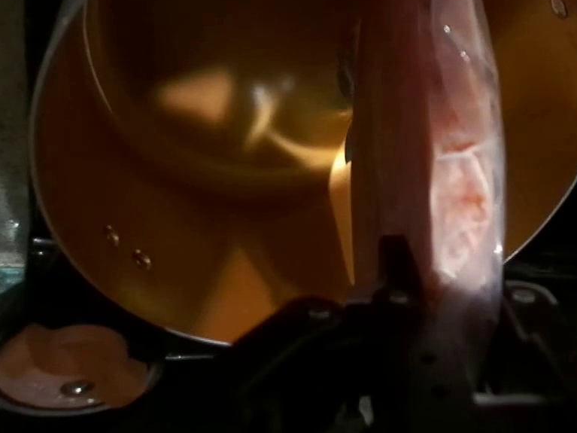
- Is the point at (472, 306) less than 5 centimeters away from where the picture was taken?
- no
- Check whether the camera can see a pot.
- yes
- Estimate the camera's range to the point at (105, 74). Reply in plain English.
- From where the picture was taken, the point at (105, 74) is about 29.5 centimeters away.
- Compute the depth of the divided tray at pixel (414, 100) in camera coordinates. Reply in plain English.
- I'd need a view that shows the divided tray, and this one doesn't.
